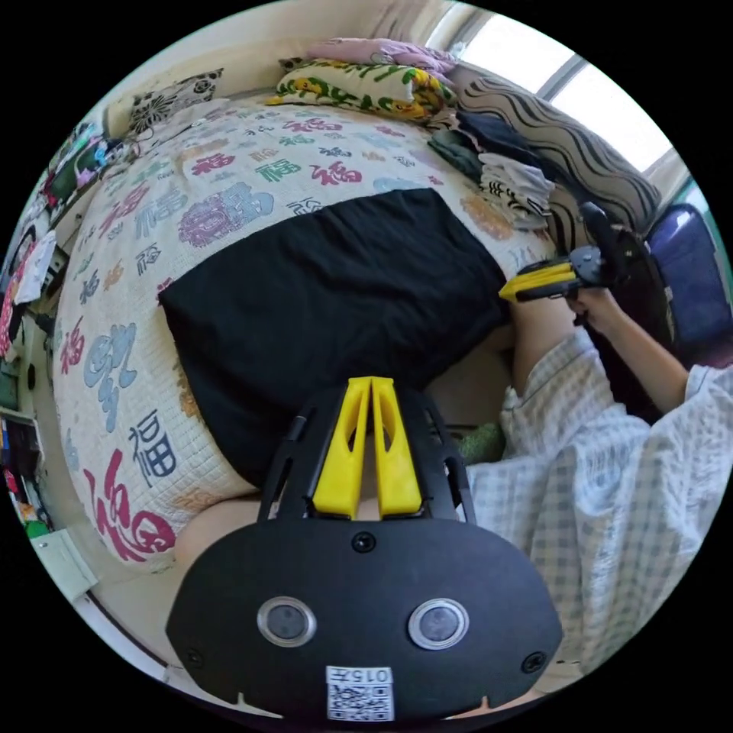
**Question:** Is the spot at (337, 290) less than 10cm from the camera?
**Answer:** No.

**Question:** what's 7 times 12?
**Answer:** It's 84

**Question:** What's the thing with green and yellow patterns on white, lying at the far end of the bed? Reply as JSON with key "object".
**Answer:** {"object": "pillow"}

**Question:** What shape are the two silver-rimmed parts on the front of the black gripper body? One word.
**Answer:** Round

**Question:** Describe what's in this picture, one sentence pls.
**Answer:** A fisheye view of someone in checked clothing holding a black and yellow gripper, with a black cloth spread out on a bed covered in colourful Chinese characters.

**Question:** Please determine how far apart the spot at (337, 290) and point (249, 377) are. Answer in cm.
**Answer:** 15.1cm.

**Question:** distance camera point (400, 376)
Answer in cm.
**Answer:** 27.8cm.

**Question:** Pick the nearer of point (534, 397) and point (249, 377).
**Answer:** Point (249, 377).

